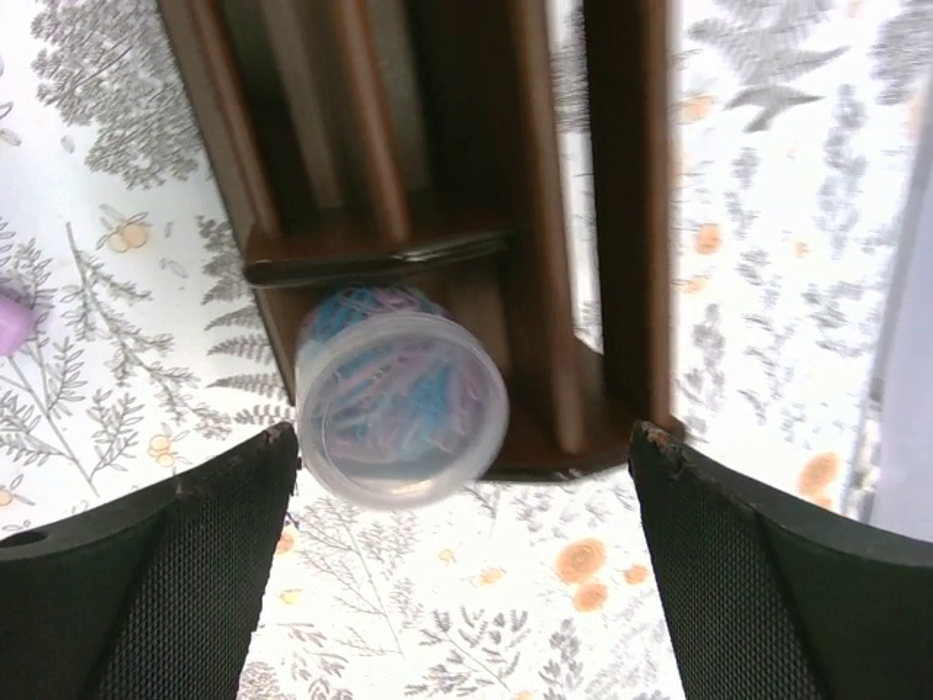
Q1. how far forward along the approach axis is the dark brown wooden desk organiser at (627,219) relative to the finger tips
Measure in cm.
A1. 6.3 centimeters forward.

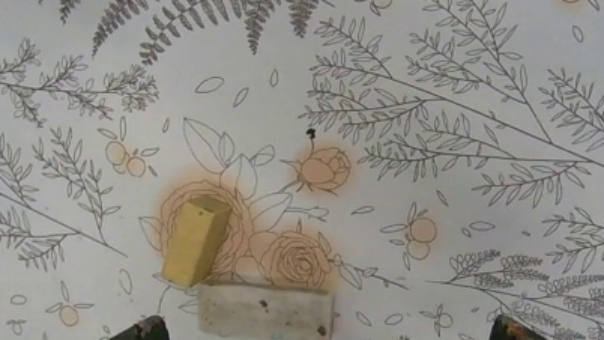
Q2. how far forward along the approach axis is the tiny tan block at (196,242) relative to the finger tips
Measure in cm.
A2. 6.4 centimeters forward.

